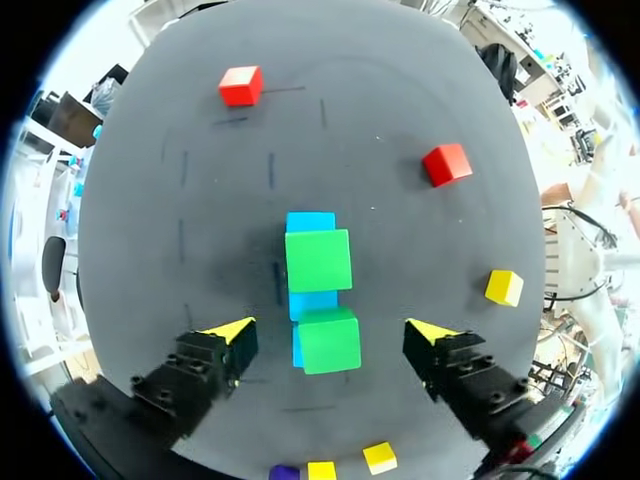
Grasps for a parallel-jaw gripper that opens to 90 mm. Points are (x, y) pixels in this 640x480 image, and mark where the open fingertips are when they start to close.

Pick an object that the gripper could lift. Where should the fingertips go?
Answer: [[426, 134], [456, 207]]

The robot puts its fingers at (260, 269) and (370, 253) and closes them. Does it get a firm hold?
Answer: Yes

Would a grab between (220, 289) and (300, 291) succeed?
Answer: No

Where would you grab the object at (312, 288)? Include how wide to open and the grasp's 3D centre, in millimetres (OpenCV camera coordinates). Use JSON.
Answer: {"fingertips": [[272, 262], [356, 257]], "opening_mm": 52, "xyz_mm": [-9, 10, 128]}

